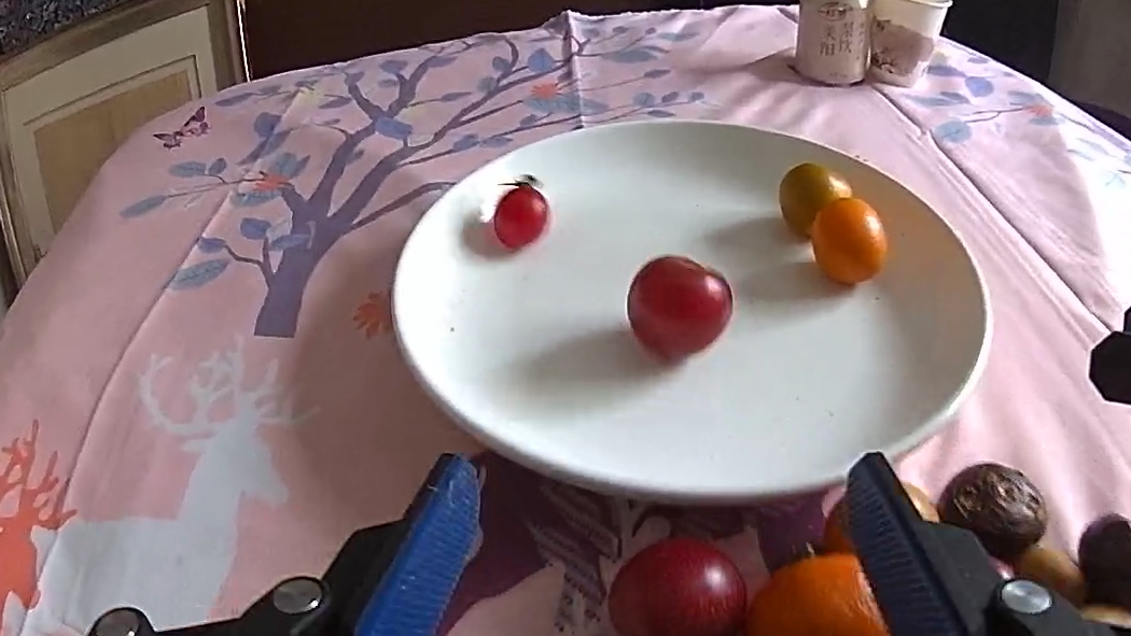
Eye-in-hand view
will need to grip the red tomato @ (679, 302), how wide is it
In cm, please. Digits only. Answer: 4.0
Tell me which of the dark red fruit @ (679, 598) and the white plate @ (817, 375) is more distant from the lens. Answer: white plate
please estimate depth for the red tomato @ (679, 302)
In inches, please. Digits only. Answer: 9.9
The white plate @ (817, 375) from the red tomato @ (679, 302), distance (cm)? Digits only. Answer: 6.5
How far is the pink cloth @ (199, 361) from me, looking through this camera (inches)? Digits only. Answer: 10.4
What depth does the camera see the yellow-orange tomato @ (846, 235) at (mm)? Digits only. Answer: 296
